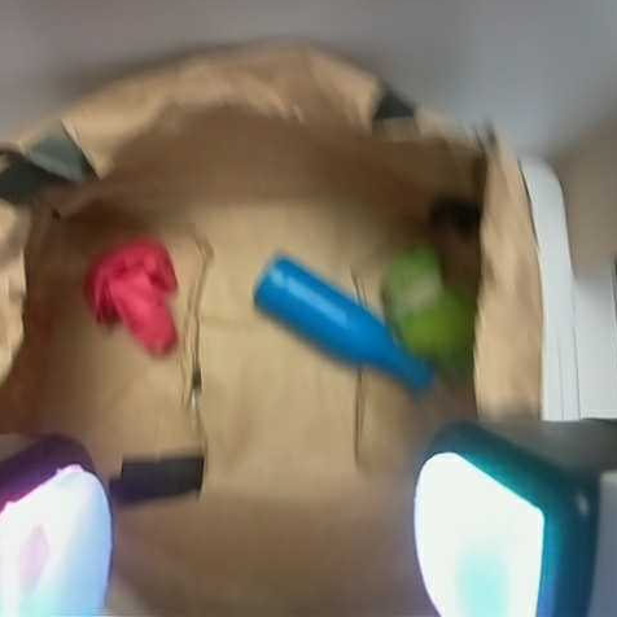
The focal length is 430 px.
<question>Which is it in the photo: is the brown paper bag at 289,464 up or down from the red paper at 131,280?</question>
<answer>down</answer>
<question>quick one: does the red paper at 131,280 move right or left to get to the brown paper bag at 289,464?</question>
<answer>right</answer>
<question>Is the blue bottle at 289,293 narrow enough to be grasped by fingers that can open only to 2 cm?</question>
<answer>nope</answer>
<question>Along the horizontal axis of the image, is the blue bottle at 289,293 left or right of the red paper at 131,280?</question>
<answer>right</answer>
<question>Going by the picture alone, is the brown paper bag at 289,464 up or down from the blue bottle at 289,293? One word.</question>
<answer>down</answer>
